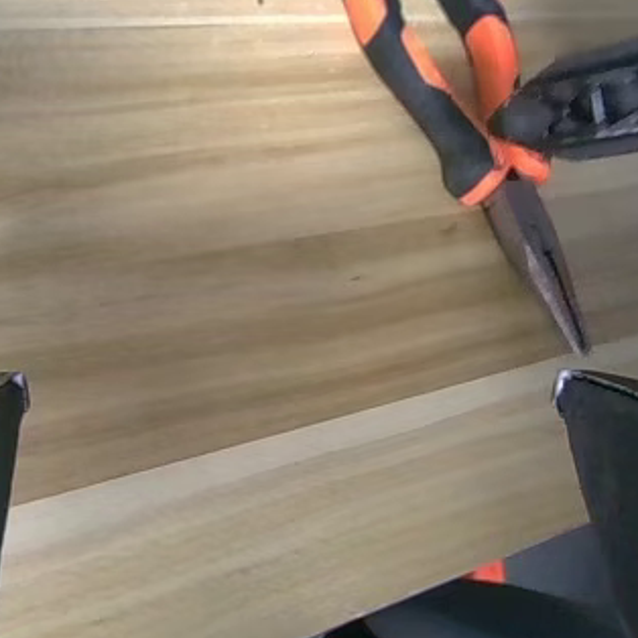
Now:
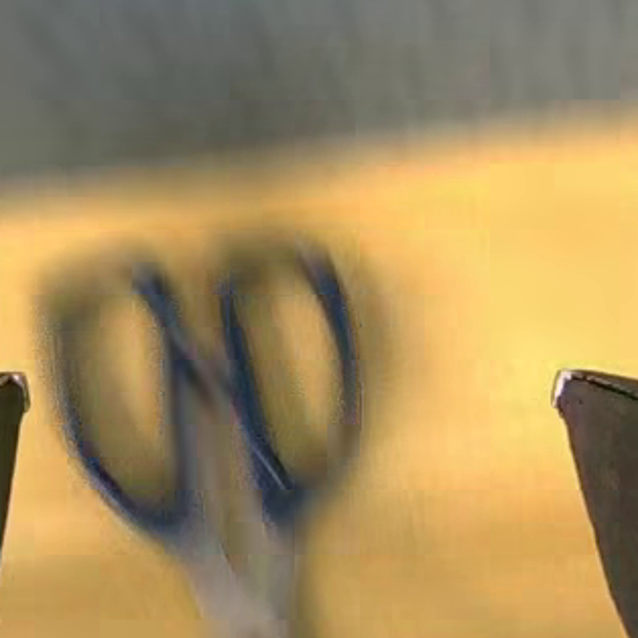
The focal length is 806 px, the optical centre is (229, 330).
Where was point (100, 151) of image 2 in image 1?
out of view
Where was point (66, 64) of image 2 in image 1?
out of view
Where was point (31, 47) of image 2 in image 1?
out of view
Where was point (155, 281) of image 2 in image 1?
out of view
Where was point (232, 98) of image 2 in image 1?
out of view
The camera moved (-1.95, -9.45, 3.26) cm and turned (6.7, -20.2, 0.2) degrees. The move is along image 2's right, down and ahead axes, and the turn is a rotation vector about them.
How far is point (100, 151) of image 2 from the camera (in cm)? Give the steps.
Same point in image 1: out of view, so can't triangulate
Depth: about 24.8 cm
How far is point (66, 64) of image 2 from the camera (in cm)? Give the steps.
Same point in image 1: out of view, so can't triangulate
Depth: about 21.6 cm
